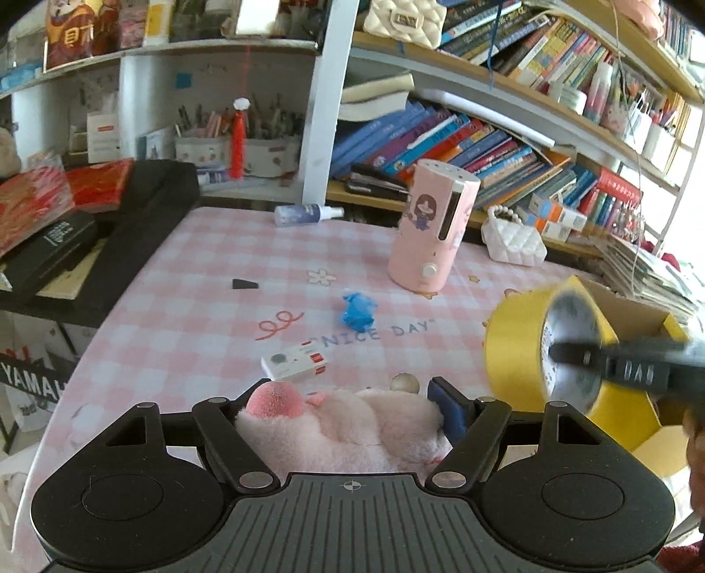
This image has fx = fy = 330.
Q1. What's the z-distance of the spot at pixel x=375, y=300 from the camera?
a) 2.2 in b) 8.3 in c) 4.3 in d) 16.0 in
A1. d

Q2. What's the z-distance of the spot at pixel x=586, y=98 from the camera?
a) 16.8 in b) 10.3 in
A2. a

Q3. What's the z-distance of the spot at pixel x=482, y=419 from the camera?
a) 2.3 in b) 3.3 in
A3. b

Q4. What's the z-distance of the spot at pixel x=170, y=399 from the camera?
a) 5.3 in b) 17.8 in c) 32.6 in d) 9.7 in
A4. d

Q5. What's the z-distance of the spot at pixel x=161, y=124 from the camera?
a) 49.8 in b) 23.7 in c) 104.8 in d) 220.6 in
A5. b

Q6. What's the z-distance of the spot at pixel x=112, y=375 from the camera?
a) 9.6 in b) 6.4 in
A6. a

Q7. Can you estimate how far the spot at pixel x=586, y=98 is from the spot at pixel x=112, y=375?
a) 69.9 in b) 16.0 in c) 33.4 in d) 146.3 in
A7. c

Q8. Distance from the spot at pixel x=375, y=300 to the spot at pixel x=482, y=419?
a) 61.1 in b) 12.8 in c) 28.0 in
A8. b

